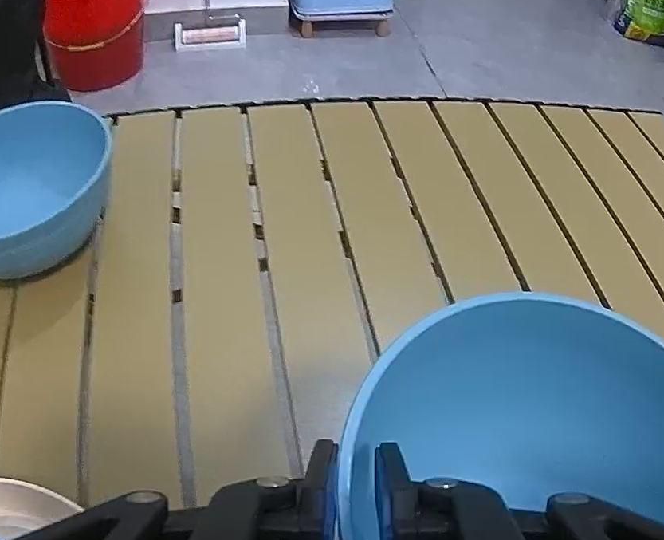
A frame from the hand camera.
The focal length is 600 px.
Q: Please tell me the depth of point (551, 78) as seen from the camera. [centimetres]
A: 165.2 centimetres
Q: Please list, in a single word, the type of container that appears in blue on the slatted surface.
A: Bowls
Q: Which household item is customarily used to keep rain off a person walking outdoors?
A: An umbrella
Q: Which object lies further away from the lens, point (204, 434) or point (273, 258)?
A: point (273, 258)
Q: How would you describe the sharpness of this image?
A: Somewhat soft, low detail
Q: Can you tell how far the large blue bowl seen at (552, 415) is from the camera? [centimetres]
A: 19.6 centimetres
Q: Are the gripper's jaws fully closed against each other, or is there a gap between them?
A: There is a gap
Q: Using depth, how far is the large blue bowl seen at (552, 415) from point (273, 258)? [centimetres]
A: 24.9 centimetres
